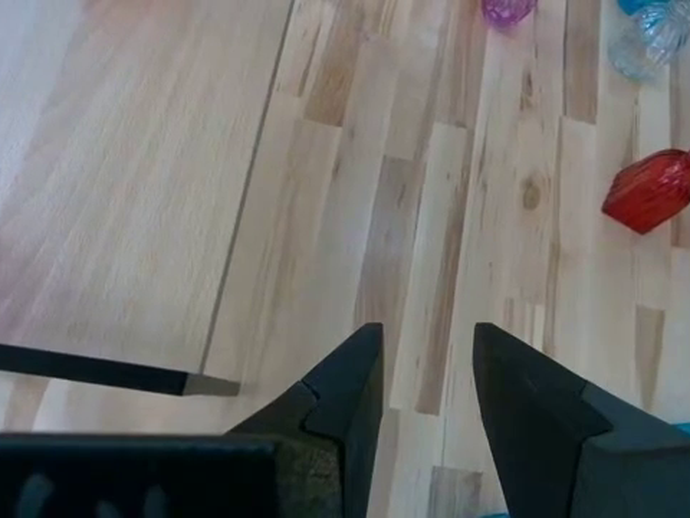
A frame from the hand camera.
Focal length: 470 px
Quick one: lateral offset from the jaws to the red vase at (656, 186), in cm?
right 23.0 cm
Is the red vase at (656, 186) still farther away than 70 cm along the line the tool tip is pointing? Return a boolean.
false
